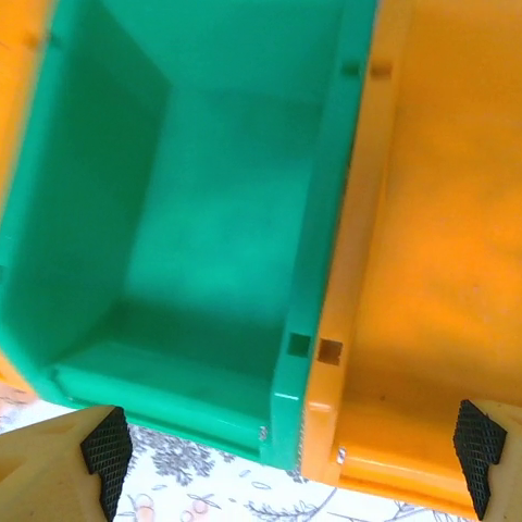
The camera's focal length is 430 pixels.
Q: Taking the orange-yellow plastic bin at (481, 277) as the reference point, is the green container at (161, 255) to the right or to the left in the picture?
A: left
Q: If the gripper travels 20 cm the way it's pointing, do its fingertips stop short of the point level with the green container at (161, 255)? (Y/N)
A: N
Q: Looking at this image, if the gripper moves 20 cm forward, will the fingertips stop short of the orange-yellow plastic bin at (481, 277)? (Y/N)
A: N
